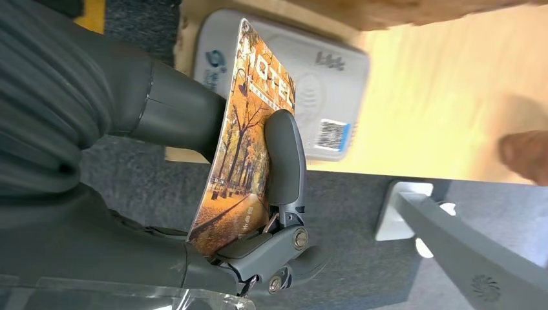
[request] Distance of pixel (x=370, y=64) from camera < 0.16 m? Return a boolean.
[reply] false
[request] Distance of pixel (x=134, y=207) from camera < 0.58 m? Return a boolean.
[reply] false
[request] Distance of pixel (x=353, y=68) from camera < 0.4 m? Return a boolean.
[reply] true
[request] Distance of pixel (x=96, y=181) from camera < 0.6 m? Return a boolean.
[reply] false
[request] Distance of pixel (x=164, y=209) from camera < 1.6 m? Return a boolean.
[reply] true
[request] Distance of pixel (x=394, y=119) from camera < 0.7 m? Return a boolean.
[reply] true
